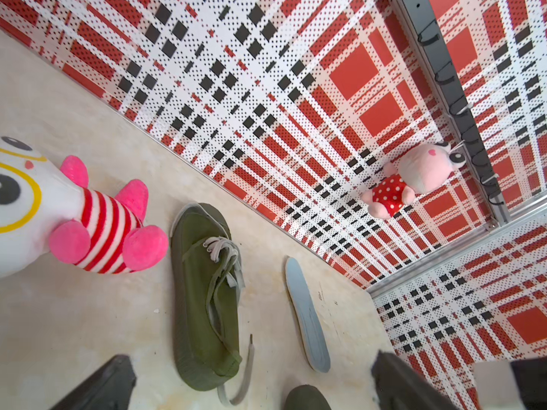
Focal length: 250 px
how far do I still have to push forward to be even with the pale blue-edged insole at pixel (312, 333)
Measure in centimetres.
Approx. 28.9 centimetres.
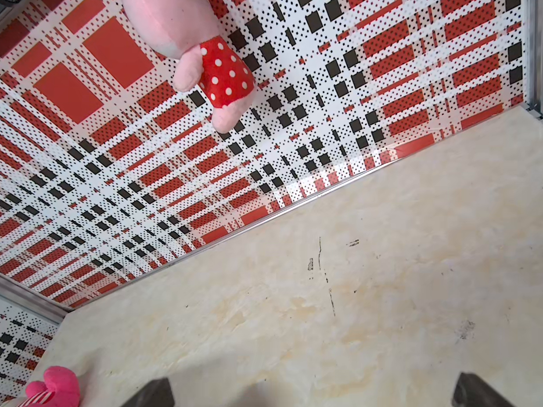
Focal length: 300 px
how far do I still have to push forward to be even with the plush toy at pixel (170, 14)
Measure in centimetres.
Approx. 32.7 centimetres.
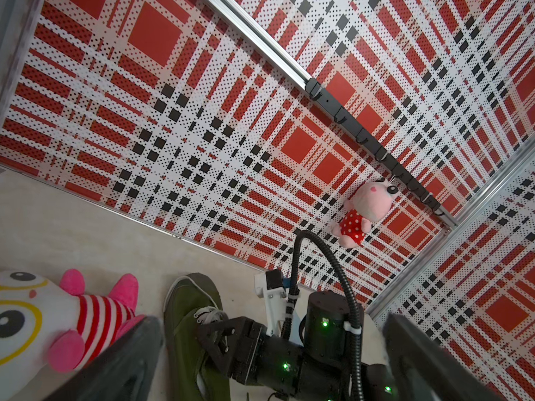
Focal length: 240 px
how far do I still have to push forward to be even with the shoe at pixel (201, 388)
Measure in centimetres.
Approx. 10.5 centimetres.
